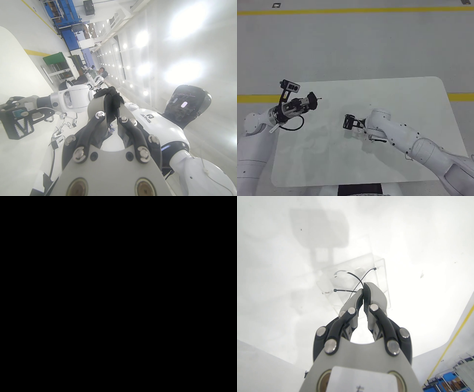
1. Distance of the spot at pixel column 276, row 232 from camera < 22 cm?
yes
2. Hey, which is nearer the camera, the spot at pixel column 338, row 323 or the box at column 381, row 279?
the spot at pixel column 338, row 323
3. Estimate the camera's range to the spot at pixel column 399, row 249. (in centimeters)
14.9 cm
